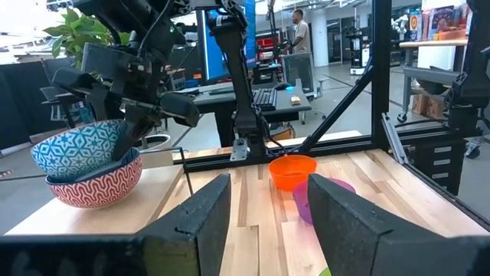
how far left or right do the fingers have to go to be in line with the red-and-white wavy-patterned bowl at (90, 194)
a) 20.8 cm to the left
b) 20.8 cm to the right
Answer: a)
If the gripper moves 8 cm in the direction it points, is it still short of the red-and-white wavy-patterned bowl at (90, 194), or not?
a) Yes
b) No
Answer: a)
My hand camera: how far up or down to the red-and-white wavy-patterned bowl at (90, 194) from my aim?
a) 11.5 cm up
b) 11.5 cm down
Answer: b)
